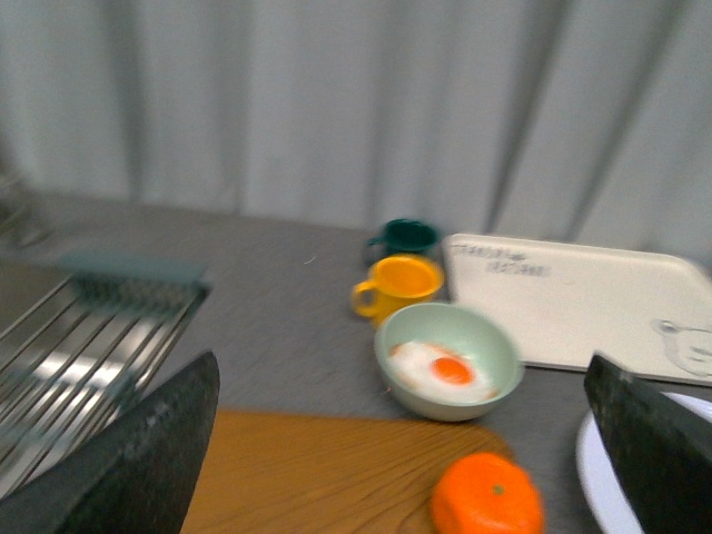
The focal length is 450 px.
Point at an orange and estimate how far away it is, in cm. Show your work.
Position in the image: (485, 494)
Opposite edges: (433, 493), (539, 493)
Span in the image = 539 - 433 = 106 px
Physical span ≈ 7.1 cm
Depth = focal length * physical span / span in the image = 450 * 7.1 / 106 = 30.1 cm
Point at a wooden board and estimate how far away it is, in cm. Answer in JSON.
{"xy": [280, 473], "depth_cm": 35.1}
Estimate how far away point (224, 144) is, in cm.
67.6
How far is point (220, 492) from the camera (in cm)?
33.6
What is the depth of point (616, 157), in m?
0.596
